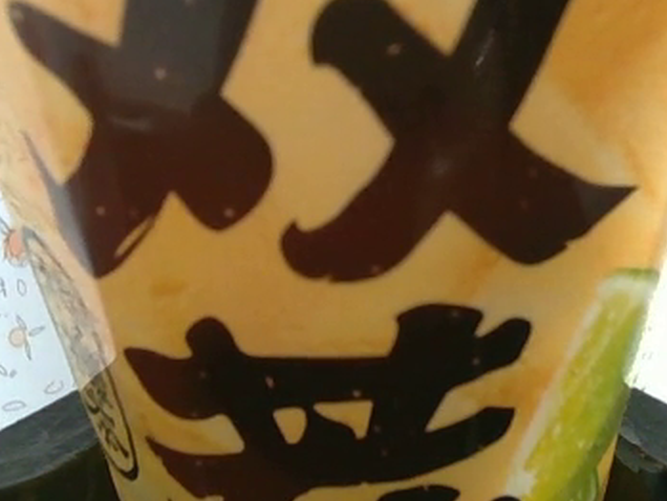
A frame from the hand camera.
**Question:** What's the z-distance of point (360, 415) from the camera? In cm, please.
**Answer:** Approx. 6.2 cm.

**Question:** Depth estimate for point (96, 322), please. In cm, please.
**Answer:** Approx. 6.3 cm.

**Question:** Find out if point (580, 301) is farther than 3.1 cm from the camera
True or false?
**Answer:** True.

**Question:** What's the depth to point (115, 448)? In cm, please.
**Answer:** Approx. 7.6 cm.

